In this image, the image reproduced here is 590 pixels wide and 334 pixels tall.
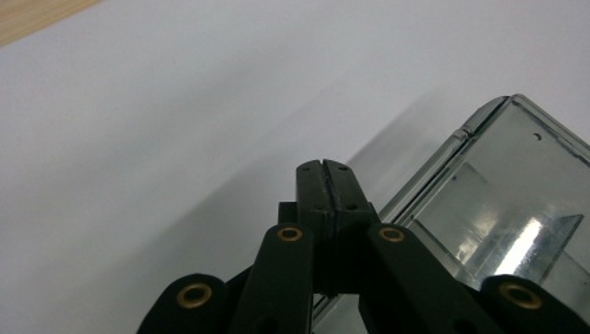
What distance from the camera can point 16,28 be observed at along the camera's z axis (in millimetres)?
177

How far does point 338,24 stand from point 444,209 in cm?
12.7

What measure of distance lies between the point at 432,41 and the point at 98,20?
0.203m

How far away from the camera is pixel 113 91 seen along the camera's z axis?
0.159m

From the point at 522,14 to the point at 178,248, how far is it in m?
0.265

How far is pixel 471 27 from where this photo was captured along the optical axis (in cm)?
20.0

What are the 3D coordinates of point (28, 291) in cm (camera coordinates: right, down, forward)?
(-11.1, 5.2, 12.5)

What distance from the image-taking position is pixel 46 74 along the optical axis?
0.158 m

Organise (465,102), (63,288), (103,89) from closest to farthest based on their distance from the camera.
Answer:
(63,288) → (103,89) → (465,102)

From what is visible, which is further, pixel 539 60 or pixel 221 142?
pixel 539 60

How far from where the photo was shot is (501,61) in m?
0.193

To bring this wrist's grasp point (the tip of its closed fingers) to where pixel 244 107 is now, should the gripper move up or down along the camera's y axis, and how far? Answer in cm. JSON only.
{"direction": "up", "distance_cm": 4.0}

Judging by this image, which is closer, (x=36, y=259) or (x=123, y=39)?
(x=36, y=259)

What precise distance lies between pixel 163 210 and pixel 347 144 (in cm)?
9.8

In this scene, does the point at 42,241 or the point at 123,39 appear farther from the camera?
the point at 123,39

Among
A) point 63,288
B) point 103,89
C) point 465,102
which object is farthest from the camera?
point 465,102

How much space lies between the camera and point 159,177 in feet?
0.480

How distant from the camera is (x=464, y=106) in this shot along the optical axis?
17.8 cm

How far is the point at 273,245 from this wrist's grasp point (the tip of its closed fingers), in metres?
0.048

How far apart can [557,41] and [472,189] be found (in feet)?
0.444

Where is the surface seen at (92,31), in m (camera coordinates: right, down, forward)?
(-0.115, -0.077, 0.170)

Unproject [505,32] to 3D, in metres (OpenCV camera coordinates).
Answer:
(0.142, -0.091, 0.202)

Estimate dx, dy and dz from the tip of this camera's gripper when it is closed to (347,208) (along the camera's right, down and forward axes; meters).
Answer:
(0.005, 0.004, -0.029)

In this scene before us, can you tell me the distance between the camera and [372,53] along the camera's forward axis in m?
0.184

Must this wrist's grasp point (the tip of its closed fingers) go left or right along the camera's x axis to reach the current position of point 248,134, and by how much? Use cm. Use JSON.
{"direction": "left", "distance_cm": 3.4}

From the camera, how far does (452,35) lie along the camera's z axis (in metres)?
0.196

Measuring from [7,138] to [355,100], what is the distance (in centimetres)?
17.7
